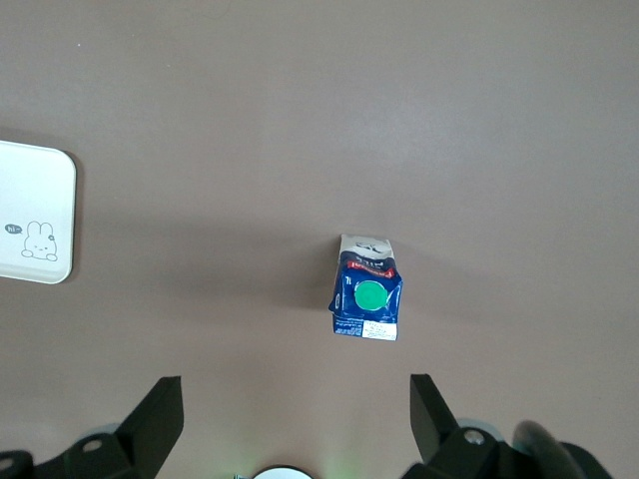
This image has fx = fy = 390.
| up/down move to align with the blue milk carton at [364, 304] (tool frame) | down: 4 cm |
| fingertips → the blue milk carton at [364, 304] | 27 cm |
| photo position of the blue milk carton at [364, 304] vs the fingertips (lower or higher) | higher |
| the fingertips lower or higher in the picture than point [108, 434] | higher |
